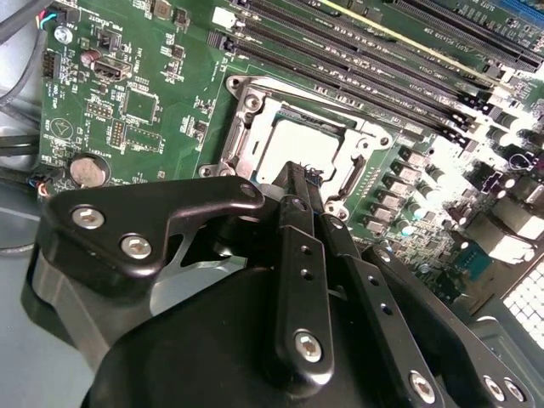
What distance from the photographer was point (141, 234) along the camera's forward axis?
2.96 inches

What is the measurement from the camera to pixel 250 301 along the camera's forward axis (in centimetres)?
7.9

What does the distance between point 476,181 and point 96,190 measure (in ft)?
0.72

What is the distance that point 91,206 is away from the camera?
0.08 m

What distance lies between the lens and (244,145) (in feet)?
0.63

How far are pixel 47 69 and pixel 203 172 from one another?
9.6cm

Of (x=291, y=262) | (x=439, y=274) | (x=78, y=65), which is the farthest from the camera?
(x=439, y=274)

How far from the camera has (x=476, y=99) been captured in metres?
0.19

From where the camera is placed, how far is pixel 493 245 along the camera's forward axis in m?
0.21

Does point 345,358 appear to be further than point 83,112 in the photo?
No

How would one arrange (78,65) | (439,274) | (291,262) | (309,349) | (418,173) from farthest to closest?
(439,274)
(418,173)
(78,65)
(291,262)
(309,349)

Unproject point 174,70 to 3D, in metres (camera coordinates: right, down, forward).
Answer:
(-0.051, -0.070, 0.177)

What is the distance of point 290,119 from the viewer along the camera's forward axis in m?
0.19

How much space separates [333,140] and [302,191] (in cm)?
6.2

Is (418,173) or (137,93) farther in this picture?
(418,173)

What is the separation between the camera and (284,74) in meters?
0.18

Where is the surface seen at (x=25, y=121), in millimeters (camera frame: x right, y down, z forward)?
(-147, -48, 199)

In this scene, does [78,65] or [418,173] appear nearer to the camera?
[78,65]

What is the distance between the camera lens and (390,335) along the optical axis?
0.07 meters

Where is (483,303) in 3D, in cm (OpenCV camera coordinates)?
(15.0, 7.2, 23.5)

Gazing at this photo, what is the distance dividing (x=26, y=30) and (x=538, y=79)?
0.28 meters

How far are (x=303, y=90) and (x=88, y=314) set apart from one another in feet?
0.51

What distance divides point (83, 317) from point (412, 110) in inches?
7.42
